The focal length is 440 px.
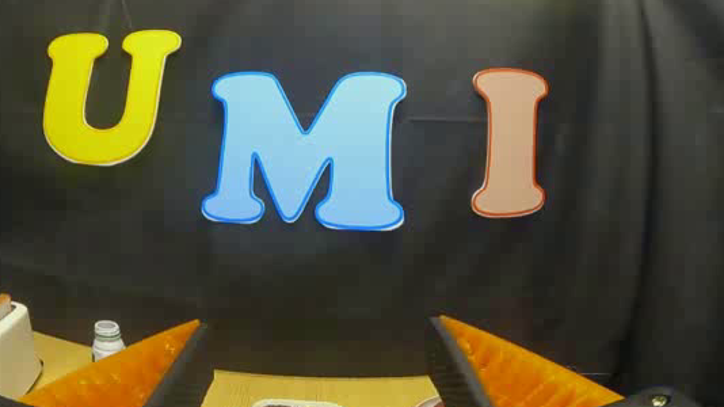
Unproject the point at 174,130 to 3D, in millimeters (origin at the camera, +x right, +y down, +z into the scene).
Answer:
(-325, -139, 712)

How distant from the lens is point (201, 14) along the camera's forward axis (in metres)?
0.689

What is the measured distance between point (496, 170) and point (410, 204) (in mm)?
169

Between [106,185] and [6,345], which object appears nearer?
[6,345]

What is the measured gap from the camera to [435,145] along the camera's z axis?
2.452ft

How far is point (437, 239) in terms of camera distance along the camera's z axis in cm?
76.8

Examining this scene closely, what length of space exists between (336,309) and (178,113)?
0.485m

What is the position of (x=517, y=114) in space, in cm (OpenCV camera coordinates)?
(28.1, -17.5, 74.9)

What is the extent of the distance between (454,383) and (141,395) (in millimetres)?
86

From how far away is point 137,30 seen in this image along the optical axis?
68.2 cm

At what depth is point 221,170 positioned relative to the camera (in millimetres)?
724

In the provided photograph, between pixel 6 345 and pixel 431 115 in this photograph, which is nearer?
pixel 6 345

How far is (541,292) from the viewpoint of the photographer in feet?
2.616

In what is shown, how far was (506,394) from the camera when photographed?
4.02 inches

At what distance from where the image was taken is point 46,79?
0.677 meters

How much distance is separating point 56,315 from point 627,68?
4.194ft

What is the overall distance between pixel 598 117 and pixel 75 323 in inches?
44.36

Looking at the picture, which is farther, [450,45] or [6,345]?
[450,45]

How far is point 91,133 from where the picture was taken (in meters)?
0.699

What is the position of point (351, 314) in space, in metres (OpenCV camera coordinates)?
(-0.016, 0.228, 0.776)

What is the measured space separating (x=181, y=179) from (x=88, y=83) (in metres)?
0.285
